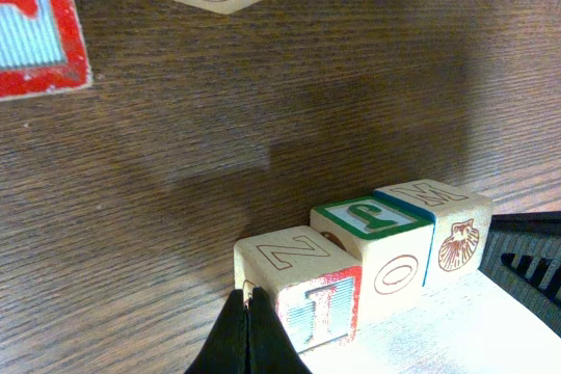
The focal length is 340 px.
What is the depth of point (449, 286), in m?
0.18
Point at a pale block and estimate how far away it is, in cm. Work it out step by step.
Position in the image: (290, 263)
Edge pixels: (288, 228), (311, 348)
Apparent span = sqrt((311 - 288)**2 + (348 - 228)**2) = 122 px
True span ~ 3.8 cm
Depth = focal length * true span / apparent span = 340 * 3.8 / 122 = 10.6 cm
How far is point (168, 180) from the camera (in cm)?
10.0
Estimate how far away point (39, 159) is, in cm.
8.5
